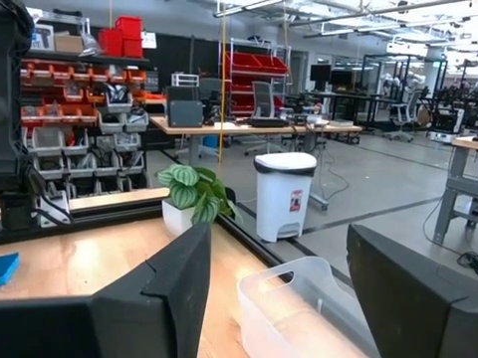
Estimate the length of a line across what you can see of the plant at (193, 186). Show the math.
Real span ≈ 12.0 cm
Edge pixels: (181, 165), (213, 220)
Apparent span = √((213 − 181)² + (220 − 165)²) = 64 px
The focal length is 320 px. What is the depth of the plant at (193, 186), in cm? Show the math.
Depth = focal length × real span / apparent span = 320 × 12.0 / 64 = 60.0 cm
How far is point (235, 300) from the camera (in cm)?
47.5
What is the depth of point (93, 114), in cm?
215.3
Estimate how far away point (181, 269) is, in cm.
7.2
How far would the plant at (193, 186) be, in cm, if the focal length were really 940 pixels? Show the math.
Depth = focal length × real span / apparent span = 940 × 12.0 / 64 = 176.2 cm
